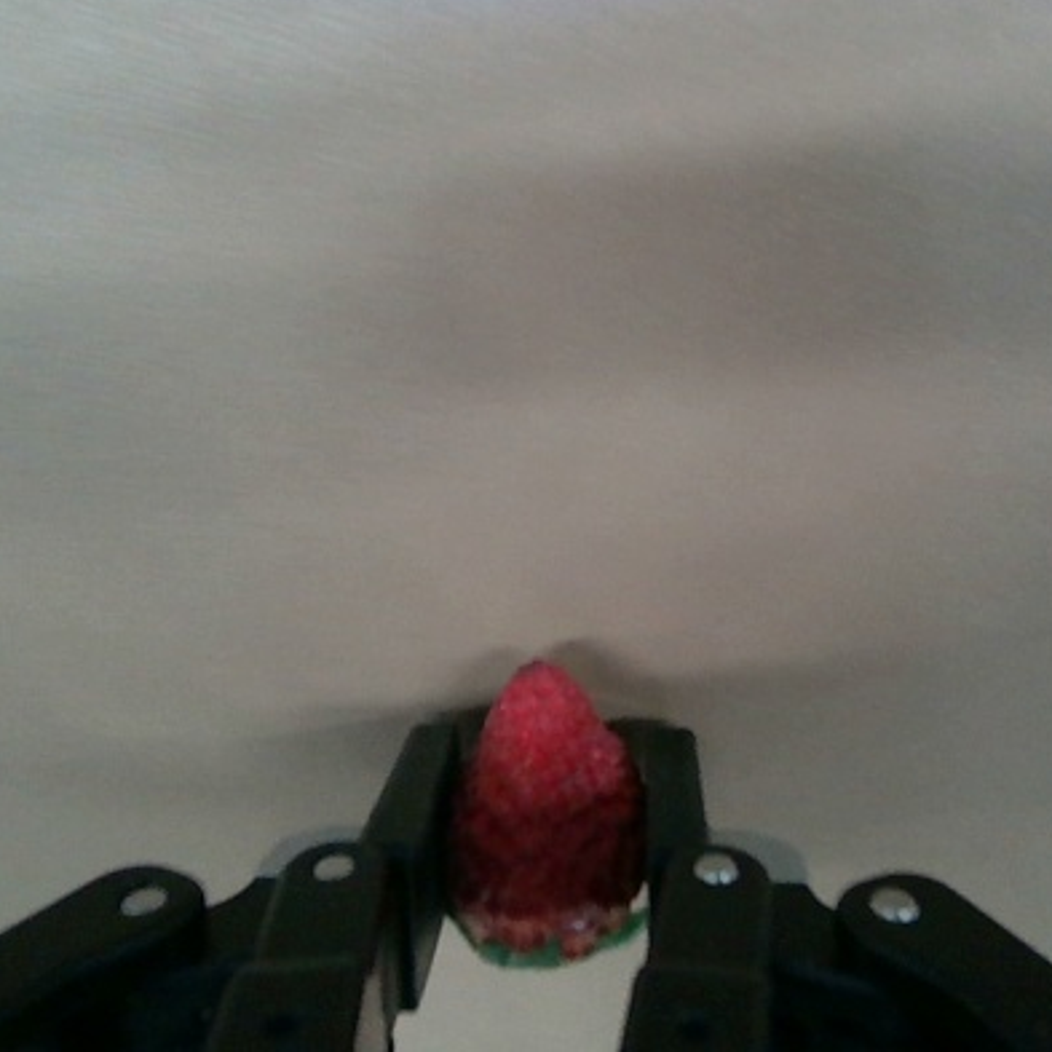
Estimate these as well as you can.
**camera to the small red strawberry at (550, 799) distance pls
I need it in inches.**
approx. 5.3 inches

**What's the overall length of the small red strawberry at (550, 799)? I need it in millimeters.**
approx. 38 millimeters

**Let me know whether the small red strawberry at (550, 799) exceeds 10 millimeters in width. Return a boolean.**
true

